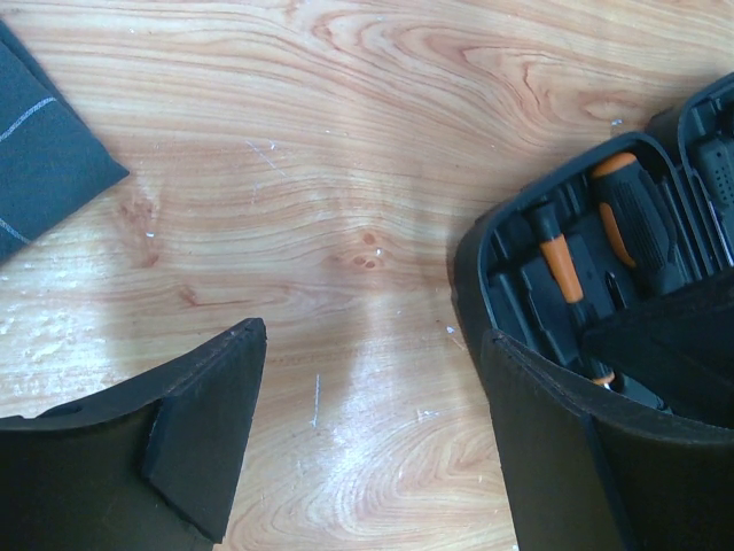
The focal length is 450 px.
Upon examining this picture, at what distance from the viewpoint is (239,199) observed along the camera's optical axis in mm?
178

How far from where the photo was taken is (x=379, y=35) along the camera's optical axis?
0.206m

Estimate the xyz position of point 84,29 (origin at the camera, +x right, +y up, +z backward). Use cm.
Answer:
(-10.4, 9.0, -15.9)

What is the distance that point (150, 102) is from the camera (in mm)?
166

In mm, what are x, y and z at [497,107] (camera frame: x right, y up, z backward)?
(64, 89, -231)

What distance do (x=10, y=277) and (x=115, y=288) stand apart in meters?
0.031

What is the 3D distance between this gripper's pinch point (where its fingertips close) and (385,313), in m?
0.052

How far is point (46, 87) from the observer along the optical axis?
14.4 cm

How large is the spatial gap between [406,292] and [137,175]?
0.119m

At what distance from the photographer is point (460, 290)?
20.6 centimetres

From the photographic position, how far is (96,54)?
0.160 m

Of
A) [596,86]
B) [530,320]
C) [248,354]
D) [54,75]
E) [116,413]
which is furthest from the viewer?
[596,86]

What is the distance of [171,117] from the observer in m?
0.169

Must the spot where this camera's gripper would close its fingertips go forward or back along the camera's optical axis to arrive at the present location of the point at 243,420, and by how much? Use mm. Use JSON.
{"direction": "back", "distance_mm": 22}

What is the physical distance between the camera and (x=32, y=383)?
0.148m

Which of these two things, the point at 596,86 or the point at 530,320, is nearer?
the point at 530,320

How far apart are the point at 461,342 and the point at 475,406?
0.106 feet

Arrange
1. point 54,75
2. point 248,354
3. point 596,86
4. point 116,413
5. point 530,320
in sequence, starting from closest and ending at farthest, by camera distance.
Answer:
point 116,413 < point 248,354 < point 54,75 < point 530,320 < point 596,86

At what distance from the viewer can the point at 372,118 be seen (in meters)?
0.202

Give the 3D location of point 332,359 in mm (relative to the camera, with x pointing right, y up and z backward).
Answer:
(-18, -34, -189)

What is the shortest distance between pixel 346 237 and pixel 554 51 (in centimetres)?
16.7

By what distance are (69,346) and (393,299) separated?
12.5cm

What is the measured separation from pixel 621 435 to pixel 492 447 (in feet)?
0.550

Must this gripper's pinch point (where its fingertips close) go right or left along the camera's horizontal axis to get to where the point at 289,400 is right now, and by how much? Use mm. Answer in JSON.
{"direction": "left", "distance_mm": 34}

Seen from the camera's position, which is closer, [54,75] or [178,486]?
[178,486]

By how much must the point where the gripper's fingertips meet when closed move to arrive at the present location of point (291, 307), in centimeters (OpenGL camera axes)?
(-3.3, 0.7, -3.5)

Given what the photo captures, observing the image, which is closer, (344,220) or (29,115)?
(29,115)
